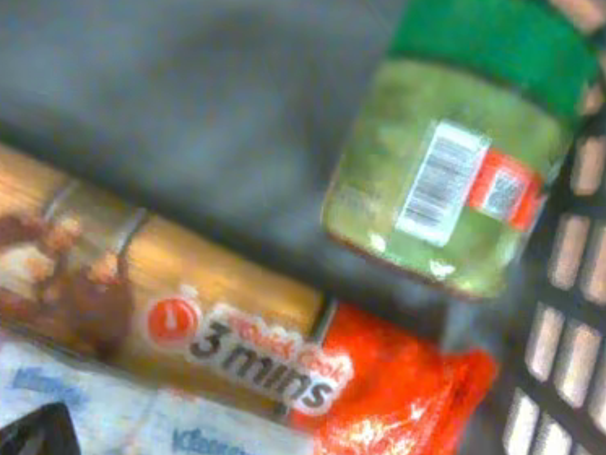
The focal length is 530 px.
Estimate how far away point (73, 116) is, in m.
0.211
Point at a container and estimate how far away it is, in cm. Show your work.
Pixel: (468, 116)
Edges: (371, 88), (557, 170)
Size in pixels = sqrt((557 - 371)^2 + (170 - 88)^2) = 203 px
Real size ≈ 6.4 cm
Depth = focal length * real size / size in pixels = 530 * 6.4 / 203 = 16.7 cm
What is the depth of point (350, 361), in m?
0.198
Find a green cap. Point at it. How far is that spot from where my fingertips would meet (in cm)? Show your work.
Where the fingertips would meet: at (359, 430), depth ≈ 9.5 cm
Green cap: at (480, 26), depth ≈ 15.5 cm
Ahead = object depth - fingertip depth = 15.5 - 9.5 = 6.0 cm
Right of the fingertips ≈ 3.5 cm
Down from the fingertips ≈ -9.7 cm
Total distance = sqrt(ahead^2 + right^2 + down^2) = sqrt(6.0^2 + 3.5^2 + (-9.7)^2) = 11.9 cm
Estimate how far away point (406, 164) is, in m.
0.156
